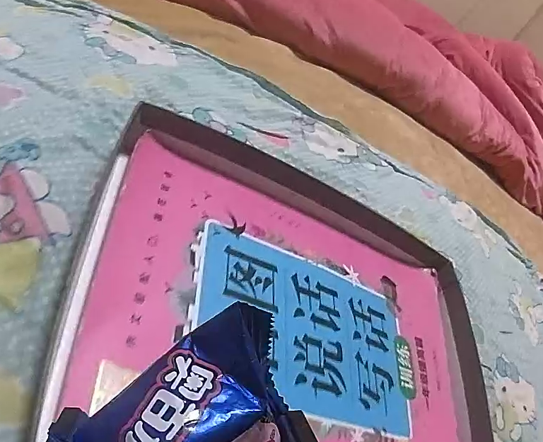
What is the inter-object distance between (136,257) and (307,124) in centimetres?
27.7

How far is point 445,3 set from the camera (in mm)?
2375

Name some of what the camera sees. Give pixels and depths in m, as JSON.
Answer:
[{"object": "dark shallow tray", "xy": [460, 334], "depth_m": 0.343}, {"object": "pink book", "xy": [267, 275], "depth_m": 0.275}]

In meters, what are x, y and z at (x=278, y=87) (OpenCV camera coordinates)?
(0.011, -0.144, 0.457)

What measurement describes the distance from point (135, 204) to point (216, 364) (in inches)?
6.49

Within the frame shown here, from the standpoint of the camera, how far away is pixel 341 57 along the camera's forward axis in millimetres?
612

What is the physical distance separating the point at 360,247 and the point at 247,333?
26.1 cm

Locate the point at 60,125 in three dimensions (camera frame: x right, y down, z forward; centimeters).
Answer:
(-13.2, -6.7, 25.5)

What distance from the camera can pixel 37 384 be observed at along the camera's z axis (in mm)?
156

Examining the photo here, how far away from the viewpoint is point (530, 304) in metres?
0.533

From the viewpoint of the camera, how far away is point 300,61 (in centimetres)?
56.8

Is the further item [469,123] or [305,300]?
[469,123]

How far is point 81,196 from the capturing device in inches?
9.07

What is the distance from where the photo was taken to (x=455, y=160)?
27.73 inches

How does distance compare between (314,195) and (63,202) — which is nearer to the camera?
(63,202)

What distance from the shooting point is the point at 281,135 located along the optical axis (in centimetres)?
41.0

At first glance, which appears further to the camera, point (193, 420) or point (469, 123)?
point (469, 123)

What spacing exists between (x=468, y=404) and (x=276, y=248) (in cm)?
19.8
